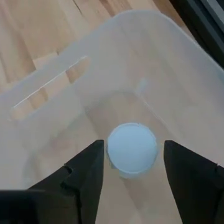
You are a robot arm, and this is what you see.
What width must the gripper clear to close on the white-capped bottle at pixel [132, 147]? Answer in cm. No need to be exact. 3 cm
